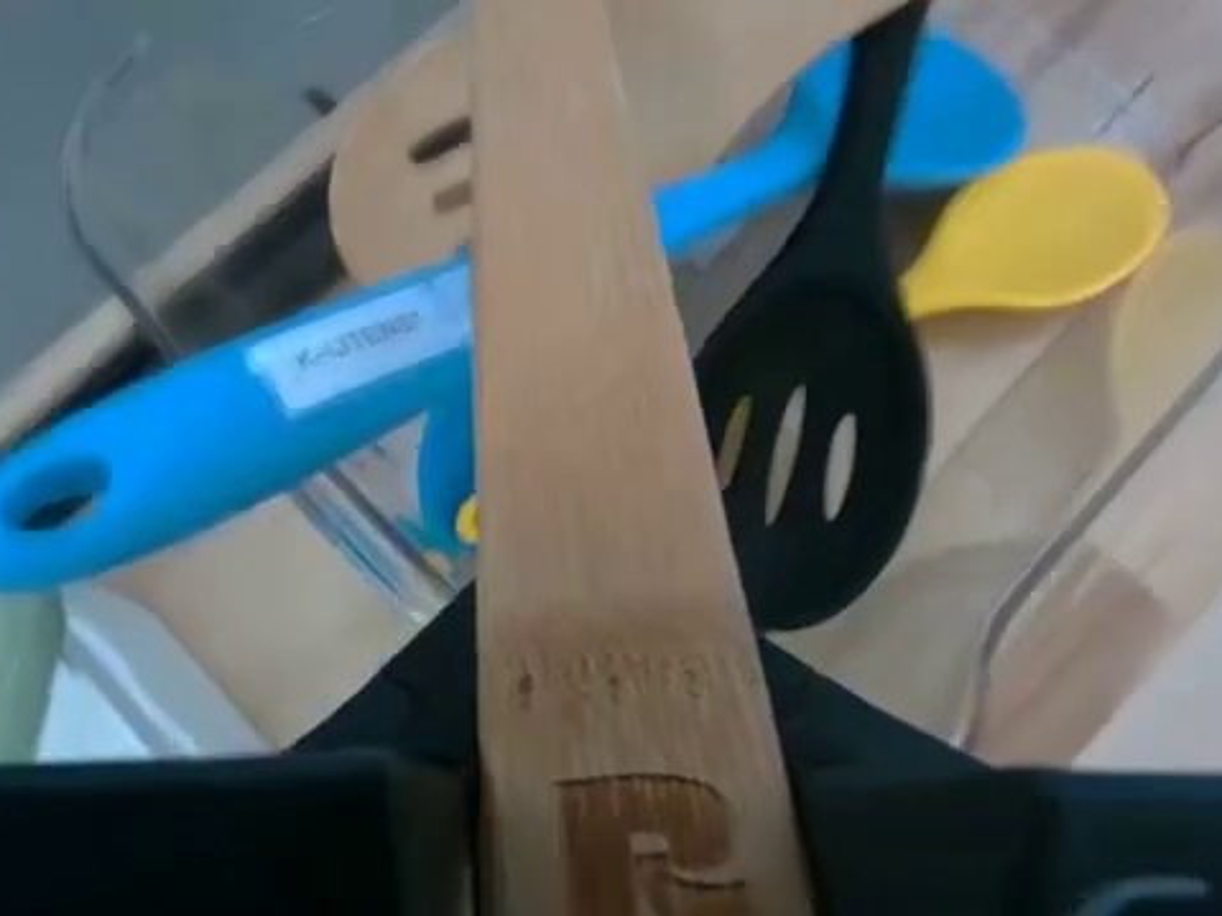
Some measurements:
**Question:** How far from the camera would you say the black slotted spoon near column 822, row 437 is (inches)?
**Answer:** 7.2 inches

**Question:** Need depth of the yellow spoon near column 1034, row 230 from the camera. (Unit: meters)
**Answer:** 0.219 meters

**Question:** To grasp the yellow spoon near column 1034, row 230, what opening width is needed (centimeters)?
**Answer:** 5.9 centimeters

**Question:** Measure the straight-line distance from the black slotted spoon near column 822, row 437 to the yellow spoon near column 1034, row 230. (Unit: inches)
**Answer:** 3.9 inches

